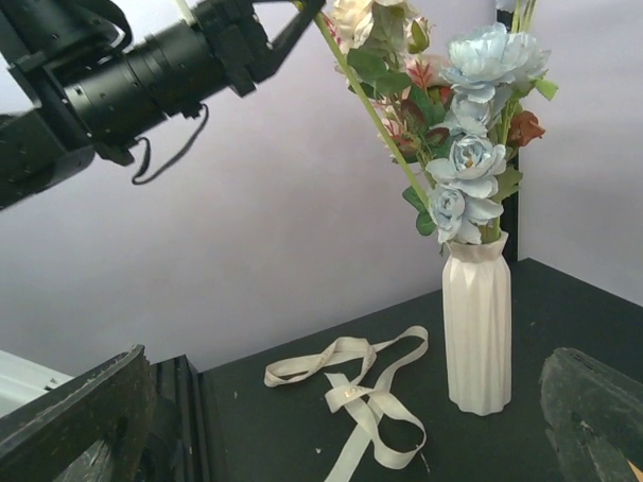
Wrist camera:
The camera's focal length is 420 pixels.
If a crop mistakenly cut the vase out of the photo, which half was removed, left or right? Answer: Right.
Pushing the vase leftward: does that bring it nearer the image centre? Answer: Yes.
